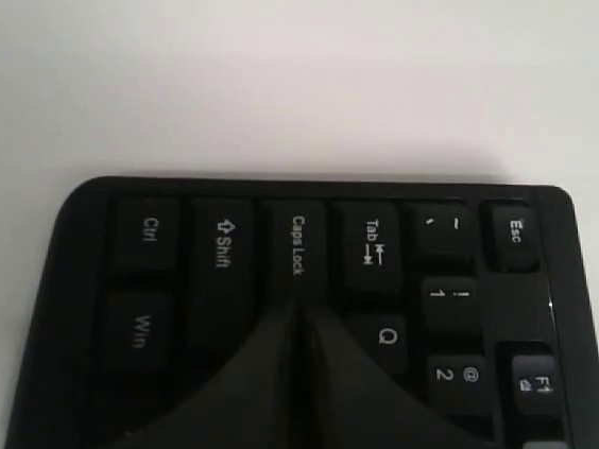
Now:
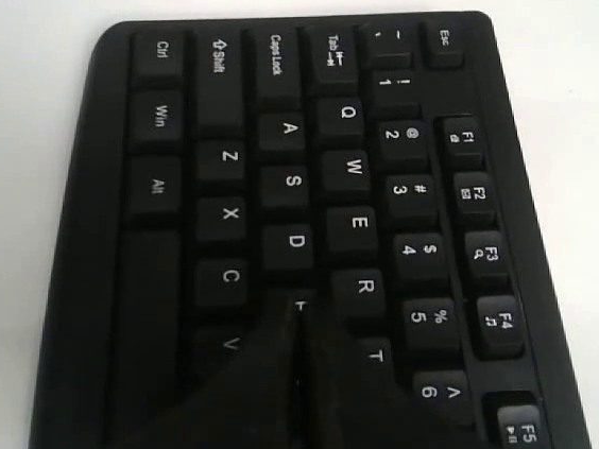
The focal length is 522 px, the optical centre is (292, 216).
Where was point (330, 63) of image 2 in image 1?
[367, 260]
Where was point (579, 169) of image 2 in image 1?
out of view
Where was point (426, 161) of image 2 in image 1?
[487, 417]
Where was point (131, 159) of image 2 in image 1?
[97, 396]
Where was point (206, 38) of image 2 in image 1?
[208, 214]
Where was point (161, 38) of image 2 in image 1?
[150, 214]
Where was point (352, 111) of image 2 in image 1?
[392, 336]
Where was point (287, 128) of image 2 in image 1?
hidden
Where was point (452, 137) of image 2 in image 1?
[523, 382]
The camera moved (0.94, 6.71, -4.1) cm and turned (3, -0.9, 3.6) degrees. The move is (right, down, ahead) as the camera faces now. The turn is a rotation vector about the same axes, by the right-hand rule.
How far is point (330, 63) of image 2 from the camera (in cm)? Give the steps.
Match in image 1: (367, 260)
Lens distortion: small
With the camera's turn undone = (367, 260) rotated by (-3, 0.9, -3.6) degrees = (379, 283)
Parallax in y = 283 − 63 = 220 px
Pixels from centre = 283 − 216 = 67 px
Depth = (focal length × move down − pixels from centre × move ahead) ÷ parallax = (522 × 6.71 − 67 × (-4.1)) ÷ 220 = (3502.62 − (-274.7)) ÷ 220 = 3777.32 ÷ 220 = 17.2 cm
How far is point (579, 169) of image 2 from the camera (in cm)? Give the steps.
Match in image 1: out of view, so can't triangulate
Estimated depth ≈ 18.9 cm
